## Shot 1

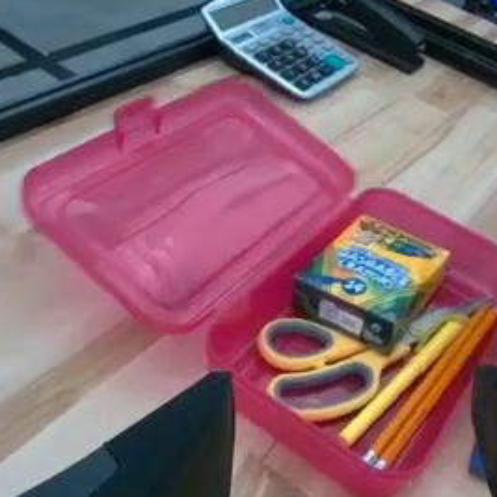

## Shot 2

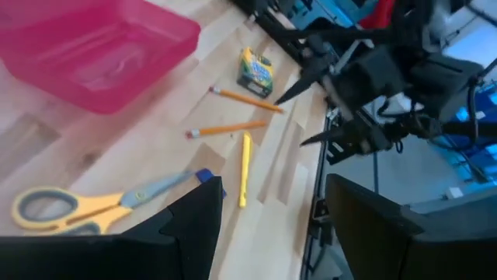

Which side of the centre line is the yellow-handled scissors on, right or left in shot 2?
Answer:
left
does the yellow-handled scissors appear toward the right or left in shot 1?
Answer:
right
